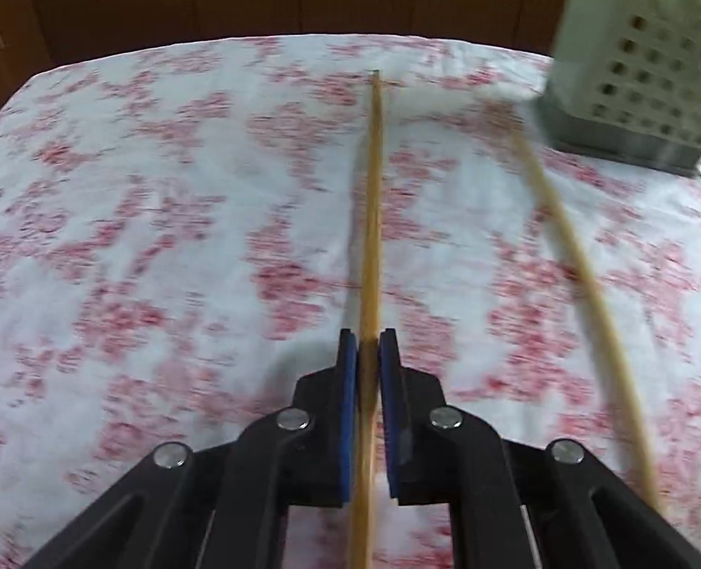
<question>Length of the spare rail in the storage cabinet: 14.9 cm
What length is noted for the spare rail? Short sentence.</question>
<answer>The spare rail is noted as 14.9 cm long.</answer>
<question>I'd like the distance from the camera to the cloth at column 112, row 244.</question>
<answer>15.5cm</answer>
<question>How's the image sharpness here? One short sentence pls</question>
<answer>The image is somewhat soft and grainy, with blur toward the right side.</answer>
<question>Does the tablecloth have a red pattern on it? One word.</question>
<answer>Yes</answer>
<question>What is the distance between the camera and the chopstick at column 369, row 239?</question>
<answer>15.7cm</answer>
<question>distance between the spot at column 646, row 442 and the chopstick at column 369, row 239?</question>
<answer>13.6cm</answer>
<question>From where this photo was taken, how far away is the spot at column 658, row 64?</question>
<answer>13.2cm</answer>
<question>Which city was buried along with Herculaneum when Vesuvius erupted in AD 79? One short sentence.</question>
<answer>Pompeii was buried in that eruption.</answer>
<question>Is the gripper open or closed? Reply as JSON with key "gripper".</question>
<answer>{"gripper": "closed"}</answer>
